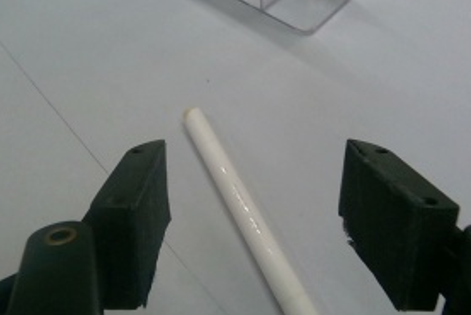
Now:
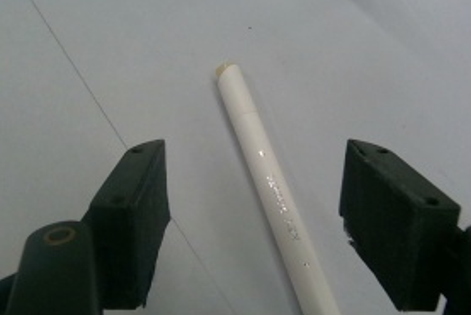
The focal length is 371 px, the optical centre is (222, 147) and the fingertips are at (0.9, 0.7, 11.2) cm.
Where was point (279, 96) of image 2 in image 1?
[236, 127]
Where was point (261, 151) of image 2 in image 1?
[223, 168]
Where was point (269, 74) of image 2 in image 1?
[226, 112]
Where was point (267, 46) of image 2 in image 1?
[222, 92]
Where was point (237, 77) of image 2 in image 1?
[199, 116]
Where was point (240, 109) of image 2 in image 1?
[204, 139]
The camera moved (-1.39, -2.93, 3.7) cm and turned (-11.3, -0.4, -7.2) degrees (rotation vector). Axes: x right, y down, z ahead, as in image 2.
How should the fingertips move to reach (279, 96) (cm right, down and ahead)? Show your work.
Match in image 1: (236, 127)
Lens distortion: small
Without the rotation = (236, 127) rotated by (11.3, 0.4, 7.2) degrees = (246, 54)
Disparity in y = 54 - 96 = -42 px
Pixels from centre = 54 - 147 = -93 px
Depth = (focal length × move down - pixels from centre × move ahead) / disparity = (371 × (-2.93) - (-93) × 3.7) / (-42) = (-1087.03 - (-344.1)) / (-42) = -742.93 / (-42) = 17.7 cm
Right of the camera = (x - centre x) × depth / focal length = (279 - 222) × 17.7 / 371 = 2.7 cm
Down from the camera = (y - centre y) × depth / focal length = (96 - 147) × 17.7 / 371 = -2.4 cm
Offset = (right, down, depth) - fingertips = (2.7, -2.4, 17.7) - (0.9, 0.7, 11.2) = (1.8, -3.1, 6.5) cm
Would closing now pinch that exact spot? no
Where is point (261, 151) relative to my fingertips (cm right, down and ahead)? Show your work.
Match in image 1: (223, 168)
Lens distortion: small
Without the rotation = (223, 168) rotated by (11.3, 0.4, 7.2) degrees = (228, 95)
Disparity in y = 95 - 151 = -56 px
Pixels from centre = 95 - 147 = -52 px
Depth = (focal length × move down - pixels from centre × move ahead) / disparity = (371 × (-2.93) - (-52) × 3.7) / (-56) = (-1087.03 - (-192.4)) / (-56) = -894.63 / (-56) = 16.0 cm
Right of the camera = (x - centre x) × depth / focal length = (261 - 222) × 16.0 / 371 = 1.7 cm
Down from the camera = (y - centre y) × depth / focal length = (151 - 147) × 16.0 / 371 = 0.2 cm
Offset = (right, down, depth) - fingertips = (1.7, 0.2, 16.0) - (0.9, 0.7, 11.2) = (0.8, -0.5, 4.8) cm
Would closing now pinch that exact spot? no
